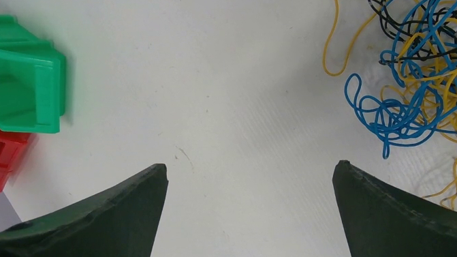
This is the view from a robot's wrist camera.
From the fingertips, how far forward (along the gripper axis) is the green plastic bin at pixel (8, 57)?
Approx. 8.7 inches.
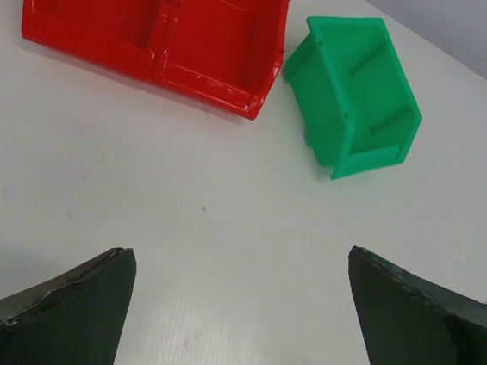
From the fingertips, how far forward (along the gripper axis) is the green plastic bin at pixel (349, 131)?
Approx. 9.5 inches.
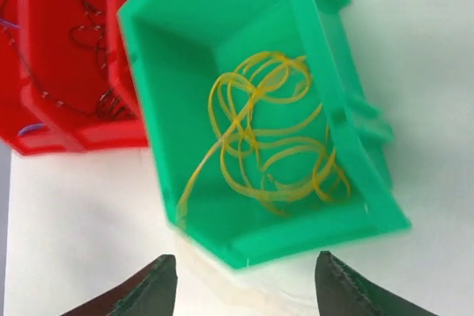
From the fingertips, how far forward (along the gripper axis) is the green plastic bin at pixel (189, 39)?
Approx. 7.2 inches.
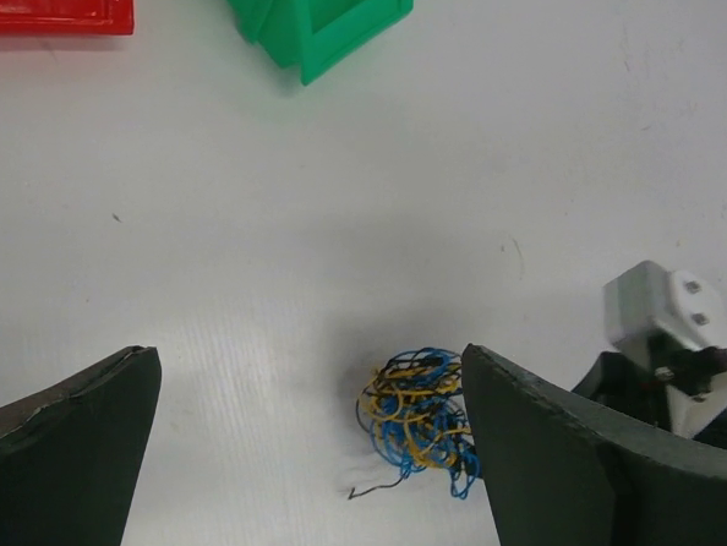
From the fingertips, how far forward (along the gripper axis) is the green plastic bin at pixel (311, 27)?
Approx. 10.5 inches.
